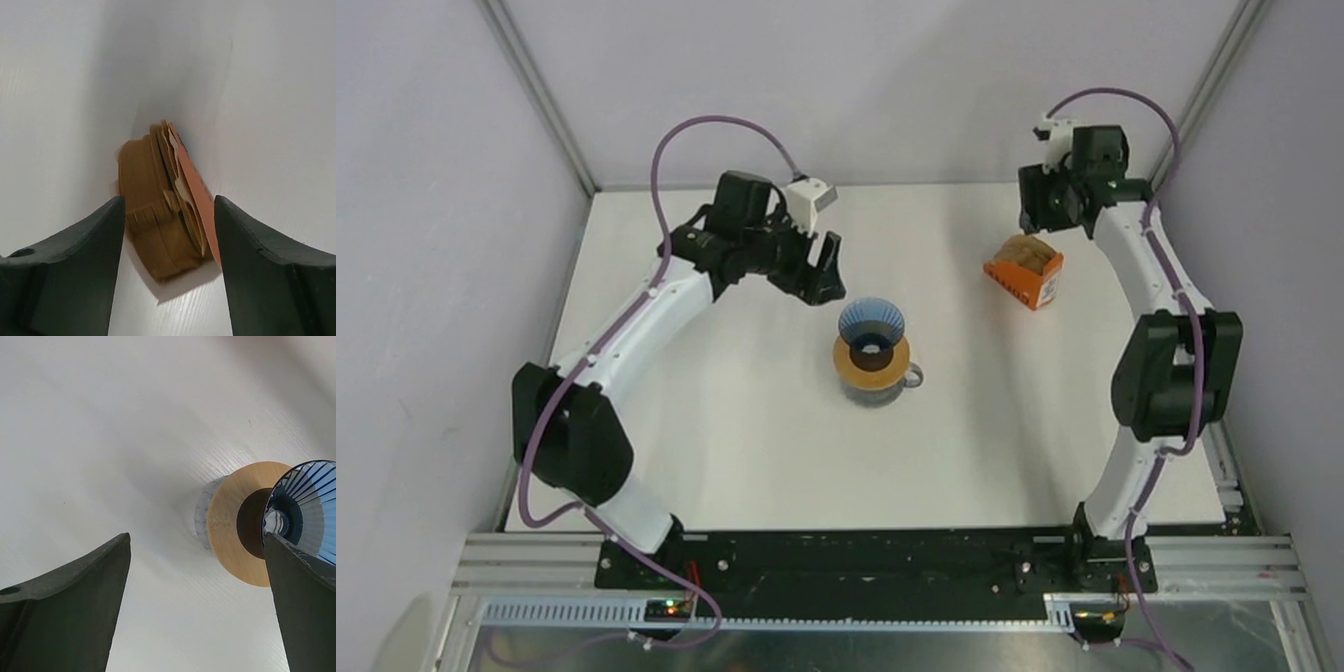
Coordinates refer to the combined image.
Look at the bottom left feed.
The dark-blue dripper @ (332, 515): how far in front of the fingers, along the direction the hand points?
About 5.6 centimetres
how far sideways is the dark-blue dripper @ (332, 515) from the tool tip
Right: 11.2 centimetres
